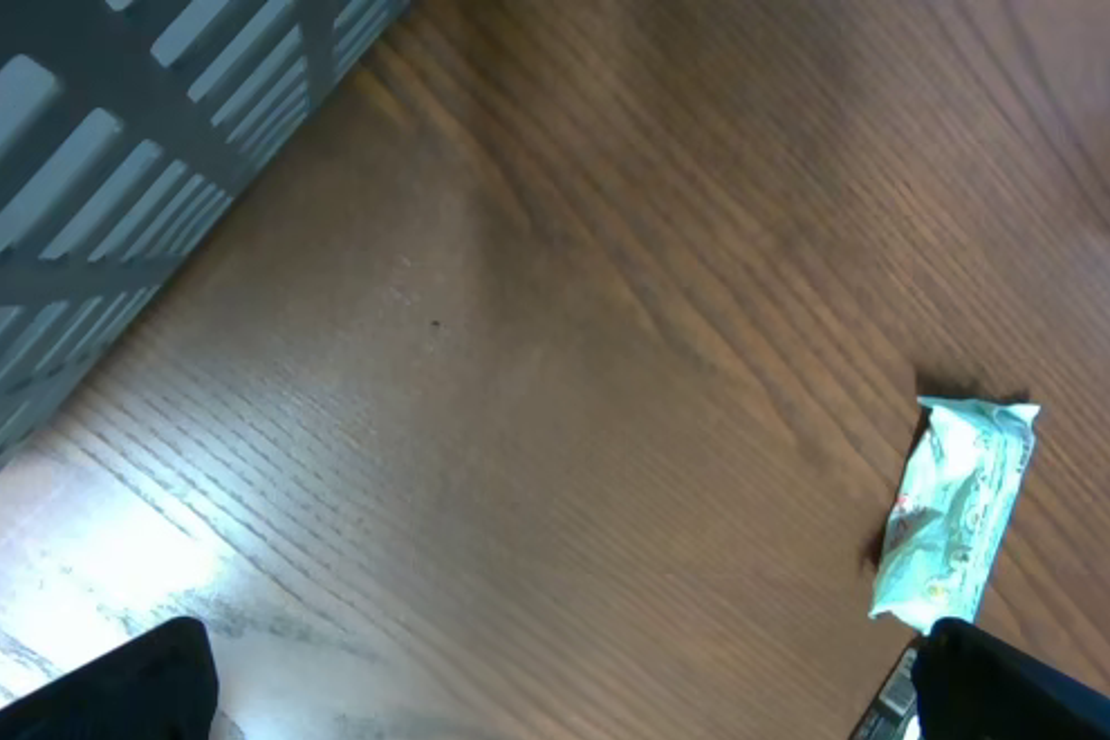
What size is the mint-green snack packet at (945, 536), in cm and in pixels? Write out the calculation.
Real span: about 10.9 cm
Edges: (921, 630), (981, 402)
Span in the image = sqrt((981 - 921)^2 + (630 - 402)^2) = 236 px
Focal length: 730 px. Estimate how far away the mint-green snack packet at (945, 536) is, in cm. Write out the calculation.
Depth = focal length * real span / span in the image = 730 * 10.9 / 236 = 33.7 cm
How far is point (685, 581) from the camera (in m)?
0.336
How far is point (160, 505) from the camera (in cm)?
27.9
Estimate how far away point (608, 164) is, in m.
0.305
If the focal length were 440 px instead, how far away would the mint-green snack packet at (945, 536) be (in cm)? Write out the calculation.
Depth = focal length * real span / span in the image = 440 * 10.9 / 236 = 20.3 cm
